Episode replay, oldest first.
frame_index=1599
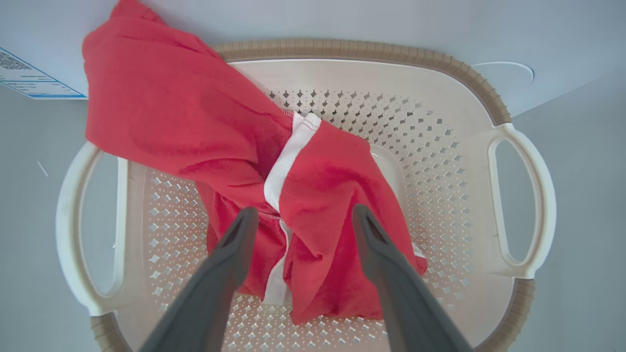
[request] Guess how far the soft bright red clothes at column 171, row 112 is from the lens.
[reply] ~14.4 centimeters
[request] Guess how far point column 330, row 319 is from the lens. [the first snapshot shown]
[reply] ~20.1 centimeters
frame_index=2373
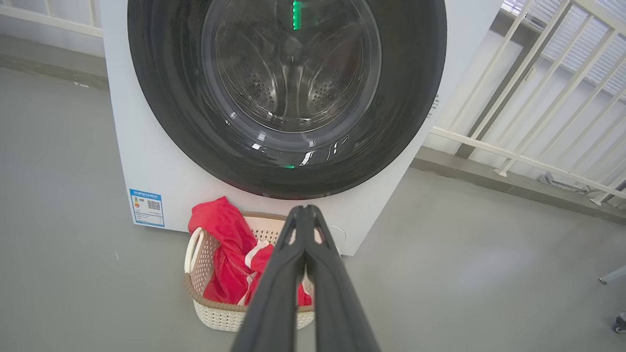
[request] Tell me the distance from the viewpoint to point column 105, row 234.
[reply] ~54.3 centimeters
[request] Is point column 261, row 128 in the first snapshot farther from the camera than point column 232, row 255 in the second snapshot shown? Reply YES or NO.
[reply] NO
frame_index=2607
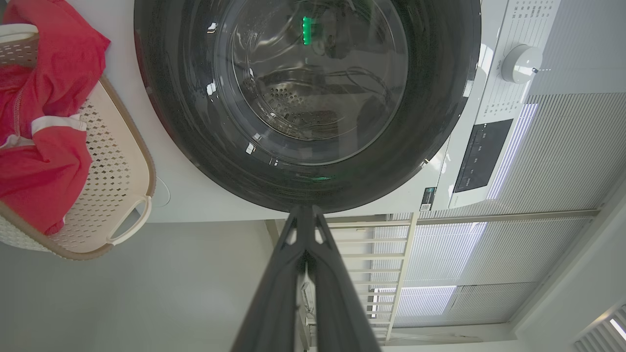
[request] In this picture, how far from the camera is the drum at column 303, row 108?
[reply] ~43.3 centimeters
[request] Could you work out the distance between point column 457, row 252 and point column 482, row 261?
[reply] ~28.3 centimeters
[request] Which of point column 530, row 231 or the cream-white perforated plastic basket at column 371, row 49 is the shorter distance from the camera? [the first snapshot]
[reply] the cream-white perforated plastic basket at column 371, row 49
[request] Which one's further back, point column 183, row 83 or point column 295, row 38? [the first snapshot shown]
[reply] point column 295, row 38
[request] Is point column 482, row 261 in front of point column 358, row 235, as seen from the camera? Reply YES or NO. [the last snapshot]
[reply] NO
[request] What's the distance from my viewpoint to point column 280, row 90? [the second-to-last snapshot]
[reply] ~45.7 centimeters
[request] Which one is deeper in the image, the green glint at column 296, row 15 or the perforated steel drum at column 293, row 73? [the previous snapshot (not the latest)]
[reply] the perforated steel drum
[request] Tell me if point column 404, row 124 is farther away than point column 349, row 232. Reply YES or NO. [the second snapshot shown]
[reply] NO
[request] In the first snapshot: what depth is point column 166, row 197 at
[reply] ~18.8 centimeters
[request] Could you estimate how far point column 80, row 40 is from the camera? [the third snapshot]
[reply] ~28.8 centimeters
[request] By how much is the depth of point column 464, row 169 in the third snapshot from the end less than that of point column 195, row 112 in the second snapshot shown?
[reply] 19.6 centimeters
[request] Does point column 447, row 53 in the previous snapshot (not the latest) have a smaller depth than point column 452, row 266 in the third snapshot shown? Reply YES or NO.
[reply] YES
